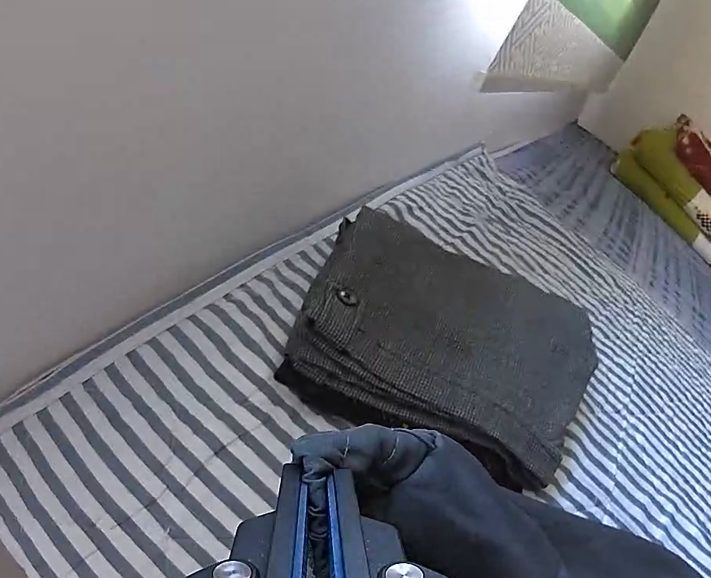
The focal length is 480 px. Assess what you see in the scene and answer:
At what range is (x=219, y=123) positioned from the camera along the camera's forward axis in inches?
13.64

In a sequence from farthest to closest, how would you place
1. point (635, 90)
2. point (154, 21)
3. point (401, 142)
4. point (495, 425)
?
point (635, 90)
point (401, 142)
point (495, 425)
point (154, 21)

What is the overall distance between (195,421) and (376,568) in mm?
297

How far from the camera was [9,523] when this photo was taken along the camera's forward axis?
0.763ft

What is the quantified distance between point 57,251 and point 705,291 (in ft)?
4.540

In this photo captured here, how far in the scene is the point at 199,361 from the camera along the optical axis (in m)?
0.384

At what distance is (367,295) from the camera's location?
41.8 cm

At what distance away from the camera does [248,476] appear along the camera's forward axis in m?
0.326

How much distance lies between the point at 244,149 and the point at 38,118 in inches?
7.71

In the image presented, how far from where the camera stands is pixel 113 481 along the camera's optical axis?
286 millimetres

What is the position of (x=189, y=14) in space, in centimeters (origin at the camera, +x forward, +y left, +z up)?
(25.2, 9.8, 17.5)

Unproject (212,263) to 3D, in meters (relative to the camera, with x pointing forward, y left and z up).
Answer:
(0.459, 0.140, 0.027)

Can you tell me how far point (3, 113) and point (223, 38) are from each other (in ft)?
0.510

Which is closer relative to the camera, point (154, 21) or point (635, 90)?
point (154, 21)

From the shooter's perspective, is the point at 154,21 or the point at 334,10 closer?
the point at 154,21

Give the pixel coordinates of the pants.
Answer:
[570,569]

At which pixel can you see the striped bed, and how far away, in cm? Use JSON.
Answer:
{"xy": [127, 436], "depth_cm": 31.3}

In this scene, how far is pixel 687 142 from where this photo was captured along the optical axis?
1.224m

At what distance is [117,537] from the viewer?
0.848 ft
